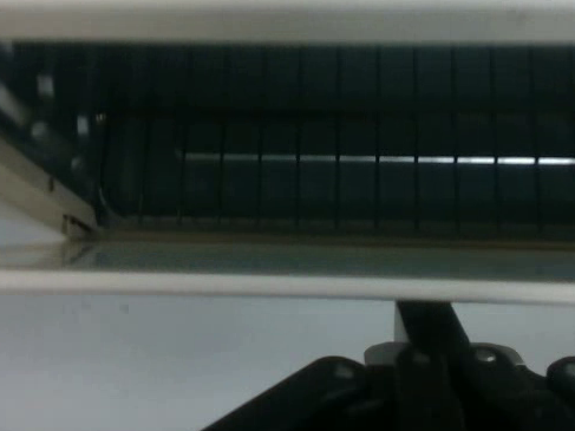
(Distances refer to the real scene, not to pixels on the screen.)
straight-line distance the spot at <208, 371> to the spot at <361, 163>: 15.8cm
range the spot at <529, 108> to the spot at <514, 206>: 6.3cm
the spot at <436, 93> depth value: 44.6cm
the spot at <529, 108> depth from viewpoint: 44.1cm
viewer distance to the spot at <514, 206>: 43.0cm
the spot at <361, 163> range from camera: 44.3cm
lens-to-spot at <80, 154> distance: 38.2cm
